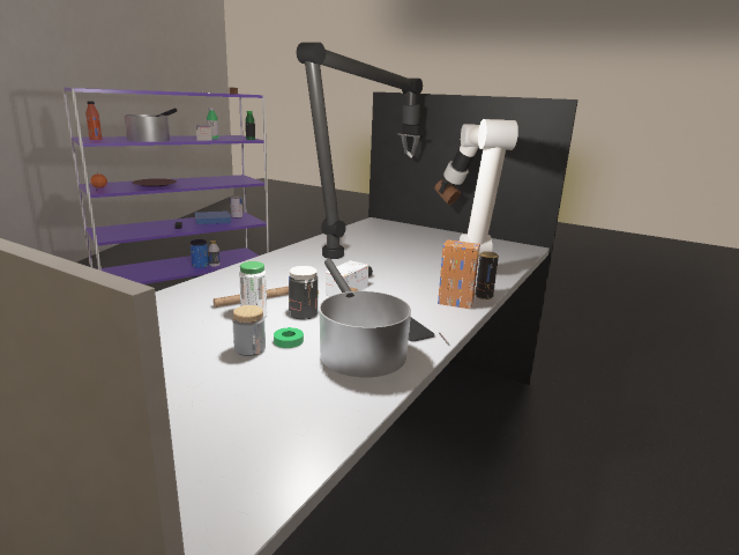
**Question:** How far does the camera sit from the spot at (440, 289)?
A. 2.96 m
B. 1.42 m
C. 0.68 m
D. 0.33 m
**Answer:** B. 1.42 m

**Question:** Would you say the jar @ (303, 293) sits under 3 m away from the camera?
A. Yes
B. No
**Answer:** A. Yes

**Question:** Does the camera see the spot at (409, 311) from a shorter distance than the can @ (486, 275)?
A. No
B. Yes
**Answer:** B. Yes

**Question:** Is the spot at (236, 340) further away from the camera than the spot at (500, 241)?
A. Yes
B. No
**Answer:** B. No

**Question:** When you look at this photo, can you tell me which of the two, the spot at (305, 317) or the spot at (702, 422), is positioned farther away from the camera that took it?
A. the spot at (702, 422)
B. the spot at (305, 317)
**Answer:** A. the spot at (702, 422)

